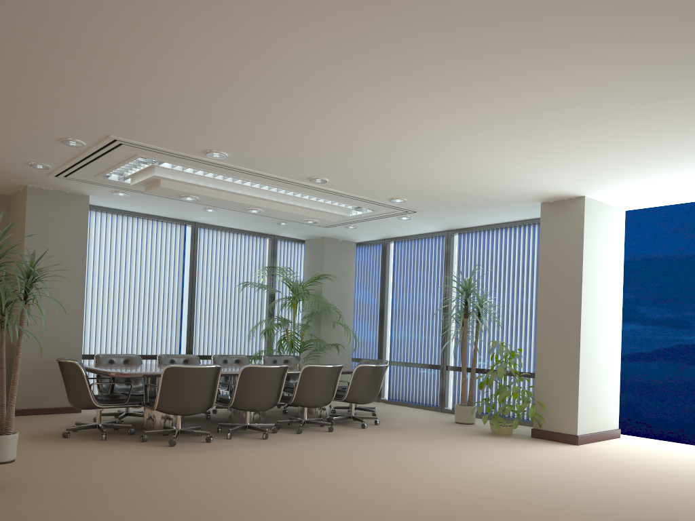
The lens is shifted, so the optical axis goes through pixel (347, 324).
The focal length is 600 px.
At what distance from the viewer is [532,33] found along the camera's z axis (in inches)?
138

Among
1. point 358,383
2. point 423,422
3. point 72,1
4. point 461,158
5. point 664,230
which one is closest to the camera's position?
point 72,1

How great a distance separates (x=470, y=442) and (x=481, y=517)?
9.97 feet

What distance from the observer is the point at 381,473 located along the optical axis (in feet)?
17.7

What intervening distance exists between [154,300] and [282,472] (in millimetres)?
5485

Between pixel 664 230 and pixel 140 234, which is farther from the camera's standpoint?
pixel 664 230

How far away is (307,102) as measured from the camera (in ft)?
15.4

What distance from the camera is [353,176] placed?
6842 mm

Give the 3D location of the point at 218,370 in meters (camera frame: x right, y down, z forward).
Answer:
(-1.40, 0.50, 6.47)

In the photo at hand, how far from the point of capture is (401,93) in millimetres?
4450

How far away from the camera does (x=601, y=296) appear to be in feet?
25.0

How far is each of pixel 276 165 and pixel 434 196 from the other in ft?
7.24

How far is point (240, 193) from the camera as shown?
747 cm

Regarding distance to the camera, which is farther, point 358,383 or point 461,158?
point 358,383

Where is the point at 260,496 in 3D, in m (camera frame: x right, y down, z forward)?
(-0.65, 1.29, 4.46)

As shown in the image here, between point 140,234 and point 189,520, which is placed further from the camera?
point 140,234

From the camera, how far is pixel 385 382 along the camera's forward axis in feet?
36.6

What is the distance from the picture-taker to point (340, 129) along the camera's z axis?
5287 millimetres

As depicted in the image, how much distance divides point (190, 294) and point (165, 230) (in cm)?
113

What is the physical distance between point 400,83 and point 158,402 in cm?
399

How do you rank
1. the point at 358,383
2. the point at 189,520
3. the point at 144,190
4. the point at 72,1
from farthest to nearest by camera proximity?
the point at 358,383, the point at 144,190, the point at 189,520, the point at 72,1

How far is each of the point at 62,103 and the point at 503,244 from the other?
649cm

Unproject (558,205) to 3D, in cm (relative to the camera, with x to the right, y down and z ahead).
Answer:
(267, -151, 758)
